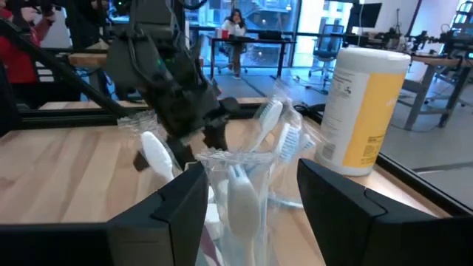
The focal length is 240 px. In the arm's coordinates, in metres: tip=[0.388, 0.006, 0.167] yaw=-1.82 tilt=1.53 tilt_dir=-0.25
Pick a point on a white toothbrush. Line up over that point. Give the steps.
White toothbrush: at (157, 155)
Going straight down, the gripper lands: below the image
Error right in the image ≈ -0.064 m
Error up in the image ≈ 0.051 m
Image right, in the arm's axes = (cos(yaw), sin(yaw)) = (cos(-1.82), sin(-1.82)) = (-0.247, -0.969)
Image up, in the arm's axes = (-sin(yaw), cos(yaw)) = (0.969, -0.247)
Move = error right × image right + error up × image up = -0.064 × (-0.247, -0.969) + 0.051 × (0.969, -0.247) = (0.065, 0.049) m
Target = tip + move = (0.388, 0.006) + (0.065, 0.049) = (0.453, 0.055) m
Distance to move = √(0.065² + 0.049²) = 0.081 m
Lined up to begin with (within 0.02 m)? 0.081 ≥ 0.02, so no
